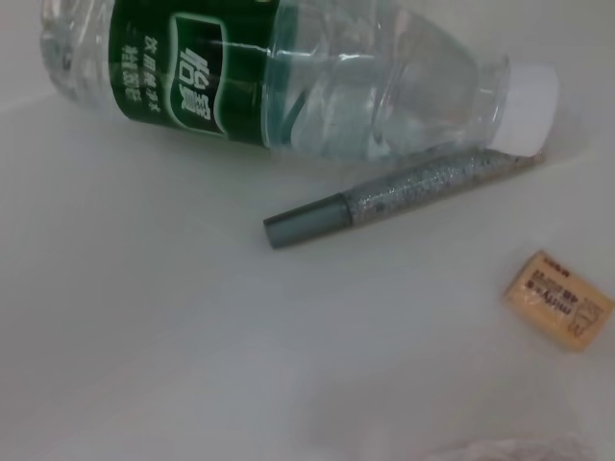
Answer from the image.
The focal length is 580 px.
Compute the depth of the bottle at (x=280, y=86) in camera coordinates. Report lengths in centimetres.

17.5 centimetres.

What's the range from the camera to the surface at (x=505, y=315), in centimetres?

21.5 centimetres.

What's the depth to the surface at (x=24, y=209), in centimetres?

23.5 centimetres.

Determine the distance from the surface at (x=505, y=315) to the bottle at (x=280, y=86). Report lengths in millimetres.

117 millimetres.

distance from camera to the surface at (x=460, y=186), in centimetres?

22.2 centimetres.

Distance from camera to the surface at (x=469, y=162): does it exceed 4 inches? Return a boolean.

True

